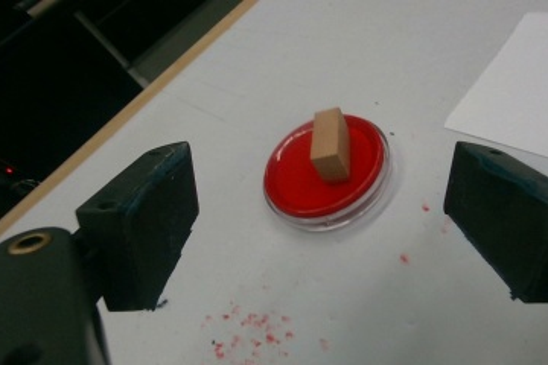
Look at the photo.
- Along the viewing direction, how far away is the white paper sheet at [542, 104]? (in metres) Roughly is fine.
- About 0.18 m from the camera.
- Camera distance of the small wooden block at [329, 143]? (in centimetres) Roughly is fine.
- 17 cm.
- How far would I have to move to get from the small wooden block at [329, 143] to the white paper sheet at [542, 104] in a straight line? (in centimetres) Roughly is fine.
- About 12 cm, straight-line.
